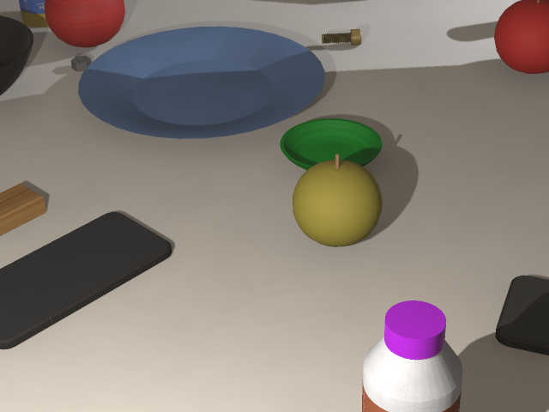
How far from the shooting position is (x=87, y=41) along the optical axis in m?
1.015

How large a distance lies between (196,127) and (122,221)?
0.143 m

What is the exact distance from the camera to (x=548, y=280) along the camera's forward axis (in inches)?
27.71

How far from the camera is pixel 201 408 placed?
62.5cm

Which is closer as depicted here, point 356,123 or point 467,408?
point 467,408

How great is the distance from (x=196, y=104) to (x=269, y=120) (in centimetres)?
8.4

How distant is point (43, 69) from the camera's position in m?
1.005

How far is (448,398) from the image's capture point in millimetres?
531

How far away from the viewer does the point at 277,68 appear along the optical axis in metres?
0.974

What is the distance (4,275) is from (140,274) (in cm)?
9.1

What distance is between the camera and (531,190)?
31.87 inches

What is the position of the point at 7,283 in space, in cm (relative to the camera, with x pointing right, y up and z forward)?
(-17.8, -5.2, 71.6)

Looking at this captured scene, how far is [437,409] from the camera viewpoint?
1.740 feet

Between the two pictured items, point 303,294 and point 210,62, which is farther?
point 210,62

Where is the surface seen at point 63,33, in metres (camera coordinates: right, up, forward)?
(-0.199, 0.162, 1.011)

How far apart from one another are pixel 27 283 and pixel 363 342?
22.7 centimetres

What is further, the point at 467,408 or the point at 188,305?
the point at 188,305
